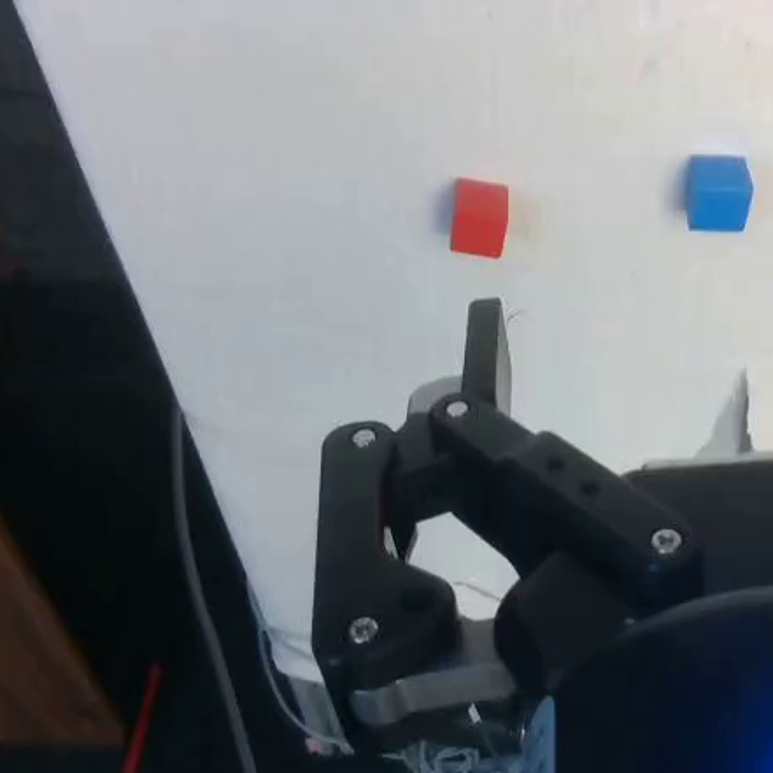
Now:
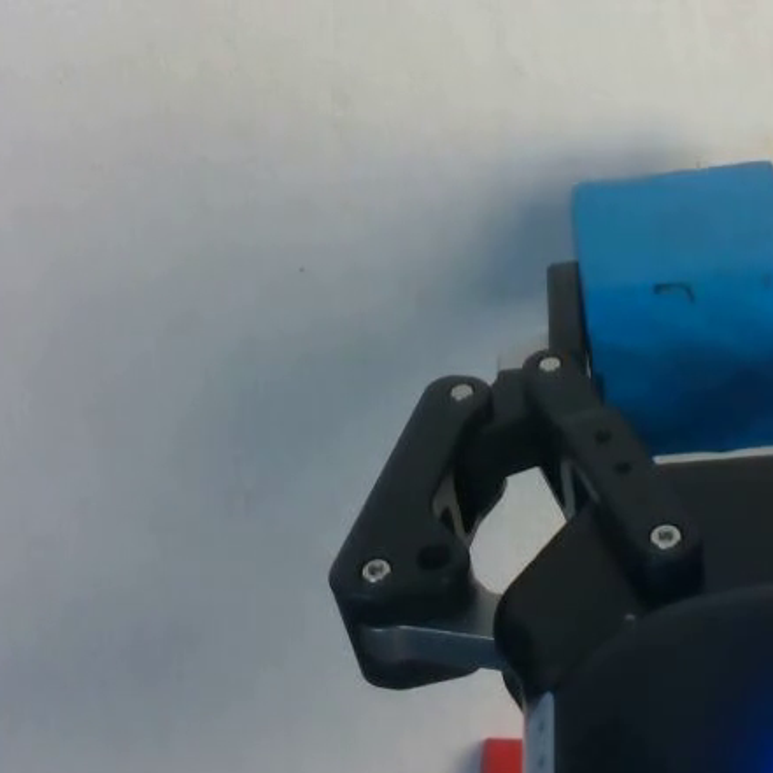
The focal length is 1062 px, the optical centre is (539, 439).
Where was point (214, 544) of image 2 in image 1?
out of view
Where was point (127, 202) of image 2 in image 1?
out of view
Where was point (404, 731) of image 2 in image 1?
[395, 159]
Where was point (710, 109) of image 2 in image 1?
out of view
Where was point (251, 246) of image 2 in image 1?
out of view
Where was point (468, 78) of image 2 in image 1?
out of view
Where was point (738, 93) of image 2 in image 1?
out of view
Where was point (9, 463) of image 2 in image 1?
out of view
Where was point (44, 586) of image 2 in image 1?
out of view
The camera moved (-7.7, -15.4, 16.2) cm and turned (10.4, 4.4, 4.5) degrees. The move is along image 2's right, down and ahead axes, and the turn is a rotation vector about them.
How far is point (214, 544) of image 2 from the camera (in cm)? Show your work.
Same point in image 1: out of view, so can't triangulate
Depth ≈ 36.0 cm
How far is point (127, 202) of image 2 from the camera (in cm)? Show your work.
Same point in image 1: out of view, so can't triangulate
Depth ≈ 28.6 cm
